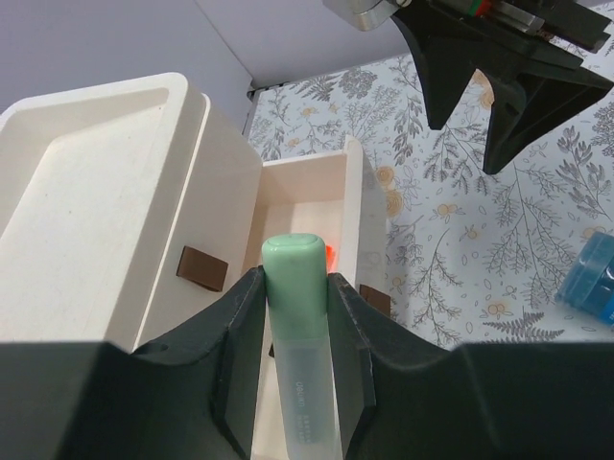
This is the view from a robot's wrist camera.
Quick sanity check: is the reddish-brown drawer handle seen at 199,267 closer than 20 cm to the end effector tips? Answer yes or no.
yes
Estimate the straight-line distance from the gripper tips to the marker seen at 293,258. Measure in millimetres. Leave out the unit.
17
